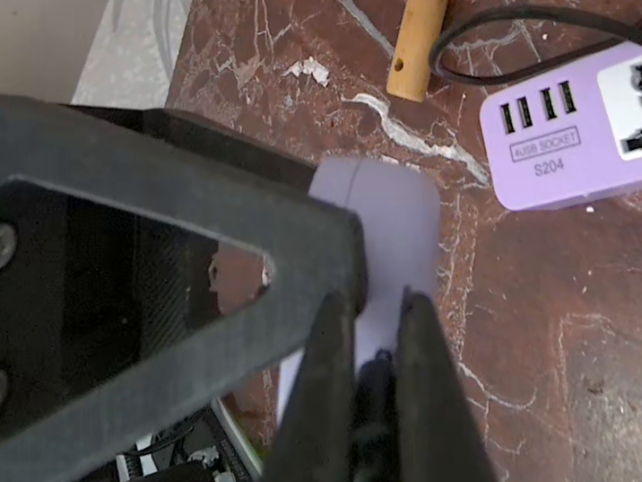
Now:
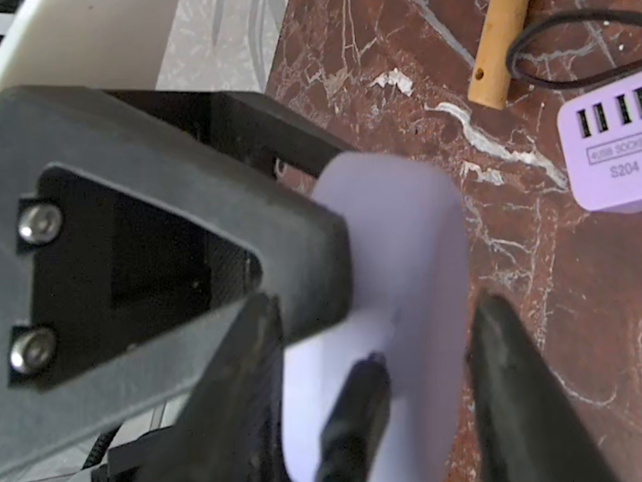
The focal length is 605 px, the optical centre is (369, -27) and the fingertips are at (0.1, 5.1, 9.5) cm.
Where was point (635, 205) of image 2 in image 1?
[558, 203]
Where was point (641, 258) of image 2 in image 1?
[563, 256]
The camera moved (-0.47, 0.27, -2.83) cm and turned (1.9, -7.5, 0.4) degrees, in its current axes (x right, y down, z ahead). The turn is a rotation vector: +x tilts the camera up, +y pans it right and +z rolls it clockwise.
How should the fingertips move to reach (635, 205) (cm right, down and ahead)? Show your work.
Same point in image 1: (558, 203)
Lens distortion: small
Without the rotation = (558, 203) rotated by (-1.9, 7.5, -0.4) degrees = (654, 237)
Disparity in y = 237 − 205 = 32 px
Pixels from centre = 237 − (-27) = 264 px
Depth = (focal length × move down − pixels from centre × move ahead) / disparity = (605 × 0.27 − 264 × (-2.83)) / 32 = (163.35 − (-747.12)) / 32 = 910.47 / 32 = 28.5 cm
Right of the camera ≈ 12.5 cm
Down from the camera ≈ 10.2 cm
From the fingertips = (right, down, depth) − fingertips = (12.5, 10.2, 28.5) − (0.1, 5.1, 9.5) = (12.4, 5.1, 19.0) cm
Between the fingers? no
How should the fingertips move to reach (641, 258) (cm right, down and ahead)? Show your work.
Same point in image 1: (563, 256)
Lens distortion: small
Without the rotation = (563, 256) rotated by (-1.9, 7.5, -0.4) degrees = (661, 295)
Disparity in y = 295 − 258 = 37 px
Pixels from centre = 295 − (-27) = 322 px
Depth = (focal length × move down − pixels from centre × move ahead) / disparity = (605 × 0.27 − 322 × (-2.83)) / 37 = (163.35 − (-911.26)) / 37 = 1074.61 / 37 = 29.0 cm
Right of the camera ≈ 13.0 cm
Down from the camera ≈ 12.7 cm
From the fingertips = (right, down, depth) − fingertips = (13.0, 12.7, 29.0) − (0.1, 5.1, 9.5) = (12.9, 7.6, 19.5) cm
Between the fingers? no
